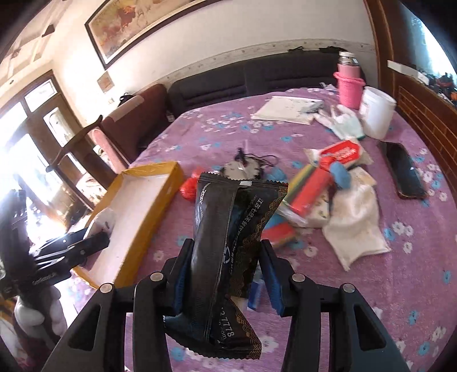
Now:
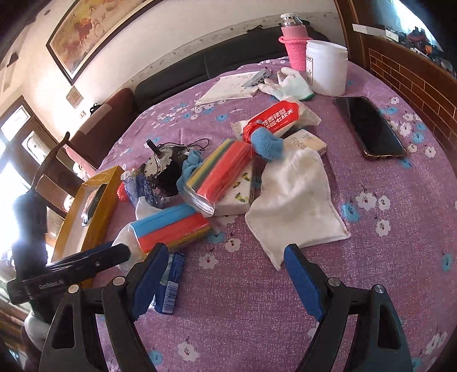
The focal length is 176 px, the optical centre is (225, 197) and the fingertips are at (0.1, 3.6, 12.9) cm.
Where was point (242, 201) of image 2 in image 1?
[324, 218]
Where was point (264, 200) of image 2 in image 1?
[338, 219]
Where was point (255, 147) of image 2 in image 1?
[334, 177]
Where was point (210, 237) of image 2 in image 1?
[291, 244]
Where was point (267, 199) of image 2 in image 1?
[341, 218]
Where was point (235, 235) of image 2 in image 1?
[312, 244]
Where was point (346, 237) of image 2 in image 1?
[387, 251]
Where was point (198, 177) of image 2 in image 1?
[290, 193]
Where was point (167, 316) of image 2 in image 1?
[251, 311]
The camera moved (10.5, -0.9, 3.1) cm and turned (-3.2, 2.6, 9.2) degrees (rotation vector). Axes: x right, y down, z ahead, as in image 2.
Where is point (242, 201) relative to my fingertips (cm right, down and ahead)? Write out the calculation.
In image 1: (324, 218)
Lens distortion: too large to triangulate
Depth by eye ≈ 17.9 cm
Right of the camera = (x - centre x) * depth / focal length = (242 - 225) * 17.9 / 176 = 1.7 cm
Down from the camera = (y - centre y) * depth / focal length = (201 - 197) * 17.9 / 176 = 0.4 cm
From the fingertips = (right, down, depth) - fingertips = (1.7, 0.4, 17.9) - (0.1, 3.6, 12.9) = (1.6, -3.2, 5.0) cm
Would the fingertips close on that exact spot? no
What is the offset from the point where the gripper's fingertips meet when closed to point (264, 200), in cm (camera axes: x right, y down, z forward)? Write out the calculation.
In image 1: (338, 219)
Lens distortion: too large to triangulate
Depth by eye ≈ 17.6 cm
Right of the camera = (x - centre x) * depth / focal length = (264 - 225) * 17.6 / 176 = 3.9 cm
Down from the camera = (y - centre y) * depth / focal length = (200 - 197) * 17.6 / 176 = 0.3 cm
From the fingertips = (right, down, depth) - fingertips = (3.9, 0.3, 17.6) - (0.1, 3.6, 12.9) = (3.8, -3.3, 4.7) cm
Would the fingertips close on that exact spot? no
